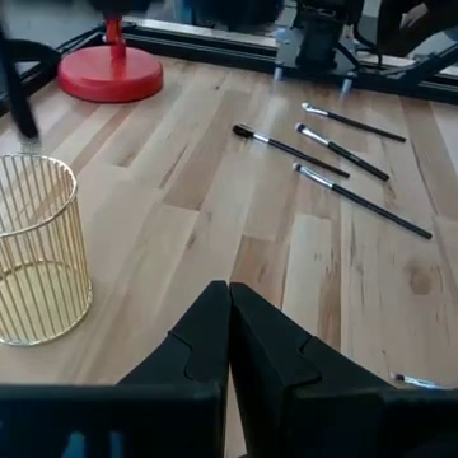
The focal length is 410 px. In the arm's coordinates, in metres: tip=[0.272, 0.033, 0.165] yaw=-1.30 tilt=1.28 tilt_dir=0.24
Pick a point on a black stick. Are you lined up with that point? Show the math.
Black stick: at (299, 167)
Going straight down, the gripper lands: below the picture
Offset right in the picture ≈ 0.113 m
Offset up in the picture ≈ 0.332 m
Picture right, in the arm's axes = (cos(yaw), sin(yaw)) = (cos(-1.30), sin(-1.30)) = (0.267, -0.964)
Picture up, in the arm's axes = (-sin(yaw), cos(yaw)) = (0.964, 0.267)
Move = offset right × picture right + offset up × picture up = 0.113 × (0.267, -0.964) + 0.332 × (0.964, 0.267) = (0.350, -0.020) m
Goal = tip + move = (0.272, 0.033) + (0.350, -0.020) = (0.622, 0.013) m
Length of the move = √(0.350² + (-0.020)²) = 0.351 m
Lined up (within 0.02 m)? 0.351 ≥ 0.02, so no
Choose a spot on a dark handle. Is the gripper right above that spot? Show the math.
Dark handle: at (339, 190)
Going straight down, the gripper lands: below the picture
Offset right in the picture ≈ 0.148 m
Offset up in the picture ≈ 0.295 m
Picture right, in the arm's axes = (cos(yaw), sin(yaw)) = (cos(-1.30), sin(-1.30)) = (0.267, -0.964)
Picture up, in the arm's axes = (-sin(yaw), cos(yaw)) = (0.964, 0.267)
Move = offset right × picture right + offset up × picture up = 0.148 × (0.267, -0.964) + 0.295 × (0.964, 0.267) = (0.324, -0.064) m
Goal = tip + move = (0.272, 0.033) + (0.324, -0.064) = (0.596, -0.031) m
Length of the move = √(0.324² + (-0.064)²) = 0.330 m
Lined up (within 0.02 m)? 0.330 ≥ 0.02, so no
